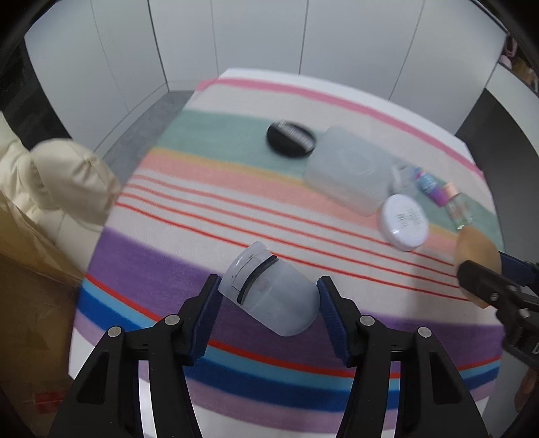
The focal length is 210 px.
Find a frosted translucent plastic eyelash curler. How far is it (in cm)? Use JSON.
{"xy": [270, 293], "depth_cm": 10.8}
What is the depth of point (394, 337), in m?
0.065
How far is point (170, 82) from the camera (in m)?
1.036
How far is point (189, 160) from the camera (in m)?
0.203
